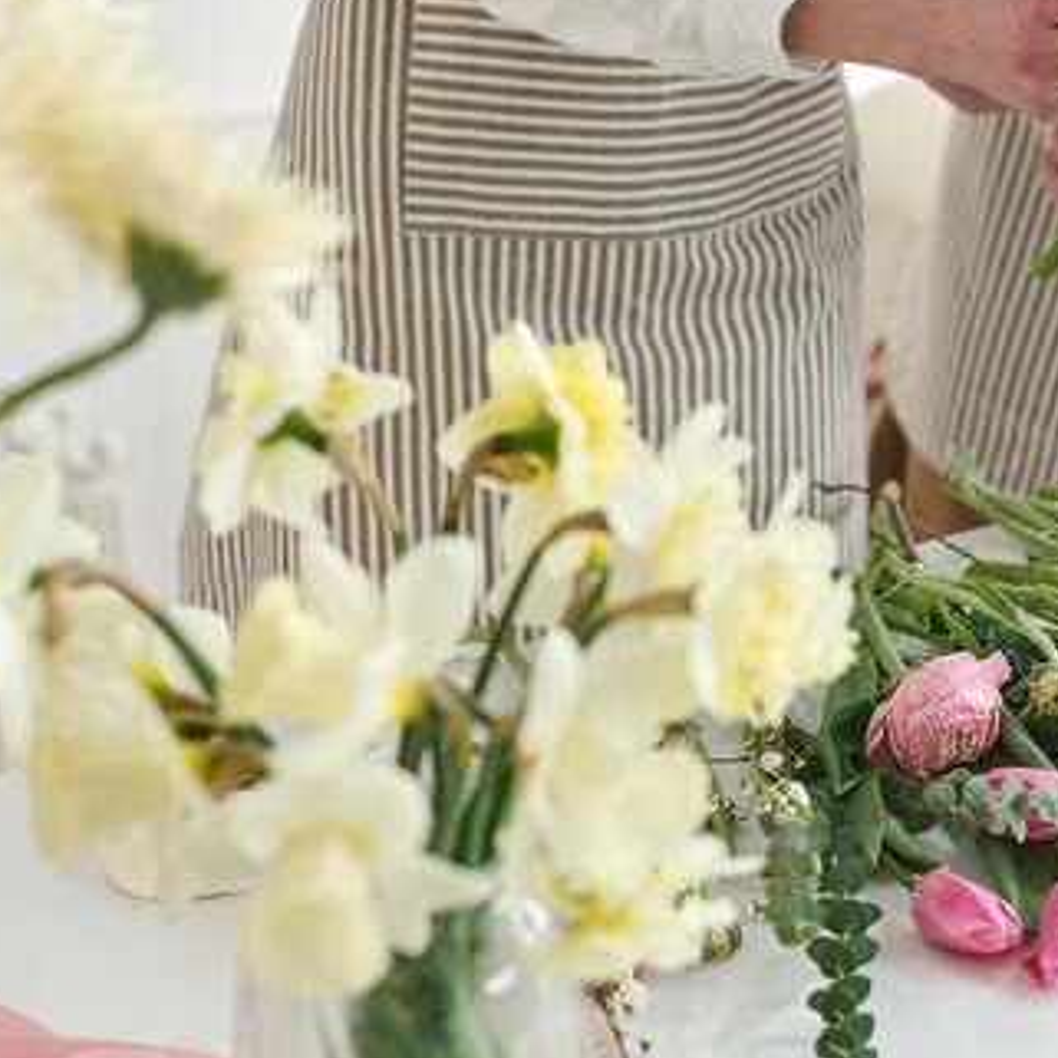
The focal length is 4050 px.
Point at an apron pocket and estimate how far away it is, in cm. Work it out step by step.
Location: (594, 136)
Edge pixels: (407, 117), (845, 163)
Apparent size = sqrt((845 - 407)^2 + (163 - 117)^2) = 440 px
Real size ≈ 25.7 cm
Distance = focal length * real size / apparent size = 4050 * 25.7 / 440 = 236.6 cm
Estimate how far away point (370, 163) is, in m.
2.38
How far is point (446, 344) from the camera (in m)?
2.37
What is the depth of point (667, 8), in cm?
216.1
